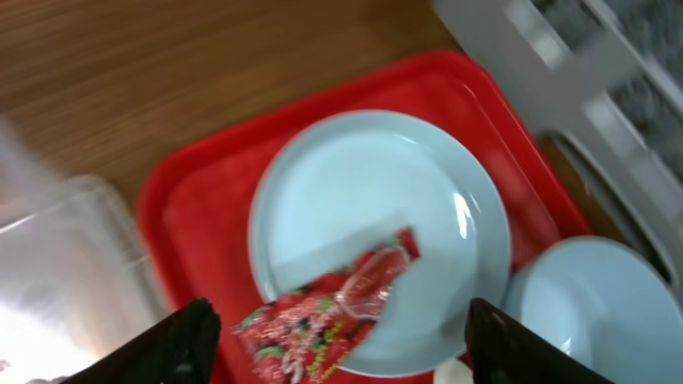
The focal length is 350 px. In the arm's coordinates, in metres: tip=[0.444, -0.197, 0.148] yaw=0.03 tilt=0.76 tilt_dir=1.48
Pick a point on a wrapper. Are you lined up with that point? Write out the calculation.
Wrapper: at (332, 304)
Spot straight below the gripper: (316, 304)
Gap right in the image ≈ 0.010 m
Gap up in the image ≈ 0.001 m
Image right, in the arm's axes = (cos(yaw), sin(yaw)) = (cos(0.03), sin(0.03)) = (1.000, 0.030)
Image up, in the arm's axes = (-sin(yaw), cos(yaw)) = (-0.030, 1.000)
Move = gap right × image right + gap up × image up = 0.010 × (1.000, 0.030) + 0.001 × (-0.030, 1.000) = (0.010, 0.001) m
Target = tip + move = (0.444, -0.197) + (0.010, 0.001) = (0.454, -0.196) m
Distance to move = √(0.010² + 0.001²) = 0.010 m
Lined up (within 0.02 m)? 0.010 < 0.02, so yes
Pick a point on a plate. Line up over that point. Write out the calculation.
Plate: at (363, 192)
Spot straight below the gripper: (316, 304)
Gap right in the image ≈ 0.034 m
Gap up in the image ≈ 0.082 m
Image right, in the arm's axes = (cos(yaw), sin(yaw)) = (cos(0.03), sin(0.03)) = (1.000, 0.030)
Image up, in the arm's axes = (-sin(yaw), cos(yaw)) = (-0.030, 1.000)
Move = gap right × image right + gap up × image up = 0.034 × (1.000, 0.030) + 0.082 × (-0.030, 1.000) = (0.032, 0.083) m
Target = tip + move = (0.444, -0.197) + (0.032, 0.083) = (0.476, -0.114) m
Distance to move = √(0.032² + 0.083²) = 0.089 m
Lined up already (within 0.02 m)? 0.089 ≥ 0.02, so no
